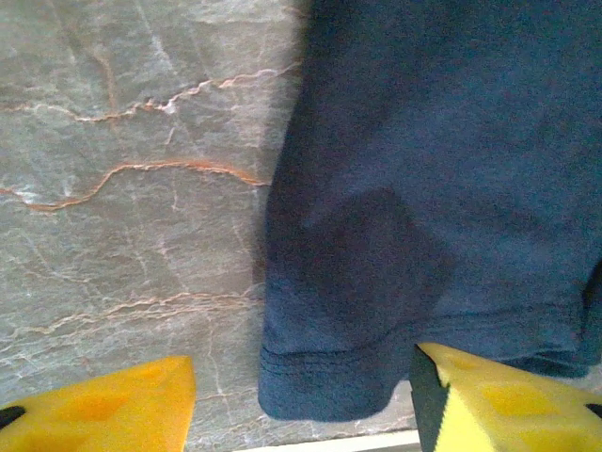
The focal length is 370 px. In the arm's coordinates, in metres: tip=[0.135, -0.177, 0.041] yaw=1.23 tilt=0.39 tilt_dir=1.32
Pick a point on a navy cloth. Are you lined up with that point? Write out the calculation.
Navy cloth: pixel (435, 200)
Going straight down, the gripper lands at: (269, 306)
Offset right in the picture ~ 0.061 m
Offset up in the picture ~ 0.026 m
Picture right, in the arm's axes = (cos(yaw), sin(yaw)) = (cos(1.23), sin(1.23)) = (0.334, 0.942)
Picture up, in the arm's axes = (-sin(yaw), cos(yaw)) = (-0.942, 0.334)
Move = offset right * picture right + offset up * picture up = 0.061 * (0.334, 0.942) + 0.026 * (-0.942, 0.334) = (-0.004, 0.066) m
New position = tip + move = (0.135, -0.177) + (-0.004, 0.066) = (0.131, -0.111) m
Length of the move = sqrt((-0.004)**2 + 0.066**2) = 0.066 m
Lined up (within 0.02 m)? 0.066 >= 0.02, so no
